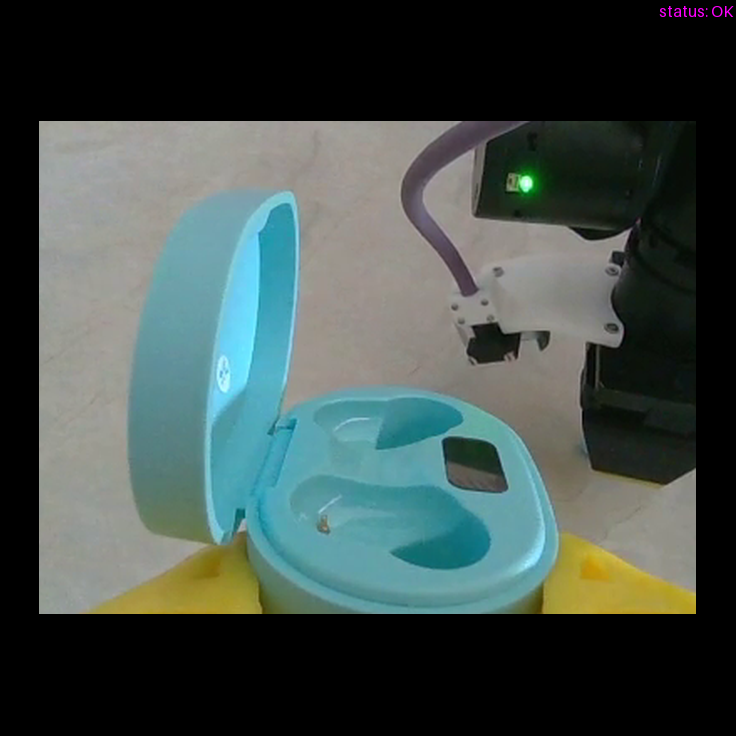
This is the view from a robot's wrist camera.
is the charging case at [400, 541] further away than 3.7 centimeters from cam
yes
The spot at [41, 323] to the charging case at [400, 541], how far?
30 centimeters
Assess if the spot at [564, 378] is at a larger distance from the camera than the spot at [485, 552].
yes
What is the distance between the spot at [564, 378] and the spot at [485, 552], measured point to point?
36 centimeters
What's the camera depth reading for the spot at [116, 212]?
40 centimeters
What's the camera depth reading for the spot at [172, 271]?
7 centimeters
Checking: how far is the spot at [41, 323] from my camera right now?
33 centimeters
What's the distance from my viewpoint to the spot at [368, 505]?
9 centimeters
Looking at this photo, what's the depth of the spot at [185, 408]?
7 centimeters
